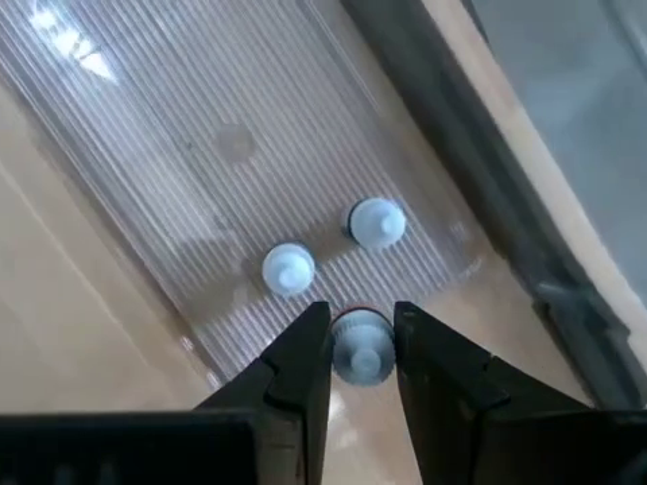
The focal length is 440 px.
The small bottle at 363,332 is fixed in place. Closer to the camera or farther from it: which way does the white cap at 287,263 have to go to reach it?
closer

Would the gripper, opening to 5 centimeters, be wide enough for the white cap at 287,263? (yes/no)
yes

